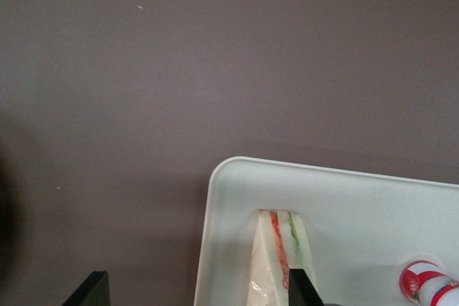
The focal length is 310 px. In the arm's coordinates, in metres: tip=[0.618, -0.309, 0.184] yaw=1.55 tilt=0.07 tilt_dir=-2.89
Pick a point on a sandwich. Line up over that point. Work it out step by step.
Sandwich: pixel (272, 285)
Spot straight below the gripper: (210, 194)
Offset right in the image ≈ 0.060 m
Offset up in the image ≈ -0.077 m
Image right, in the arm's axes = (cos(yaw), sin(yaw)) = (cos(1.55), sin(1.55)) = (0.021, 1.000)
Image up, in the arm's axes = (-sin(yaw), cos(yaw)) = (-1.000, 0.021)
Move = offset right × image right + offset up × image up = 0.060 × (0.021, 1.000) + (-0.077) × (-1.000, 0.021) = (0.078, 0.058) m
Target = tip + move = (0.618, -0.309) + (0.078, 0.058) = (0.696, -0.251) m
Length of the move = √(0.078² + 0.058²) = 0.097 m
Lined up to begin with (within 0.02 m)? 0.097 ≥ 0.02, so no
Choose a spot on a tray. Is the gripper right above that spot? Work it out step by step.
Tray: pixel (359, 213)
Spot straight below the gripper: (210, 194)
Offset right in the image ≈ 0.167 m
Offset up in the image ≈ -0.026 m
Image right, in the arm's axes = (cos(yaw), sin(yaw)) = (cos(1.55), sin(1.55)) = (0.021, 1.000)
Image up, in the arm's axes = (-sin(yaw), cos(yaw)) = (-1.000, 0.021)
Move = offset right × image right + offset up × image up = 0.167 × (0.021, 1.000) + (-0.026) × (-1.000, 0.021) = (0.030, 0.166) m
Target = tip + move = (0.618, -0.309) + (0.030, 0.166) = (0.648, -0.143) m
Length of the move = √(0.030² + 0.166²) = 0.169 m
Lined up (within 0.02 m)? 0.169 ≥ 0.02, so no
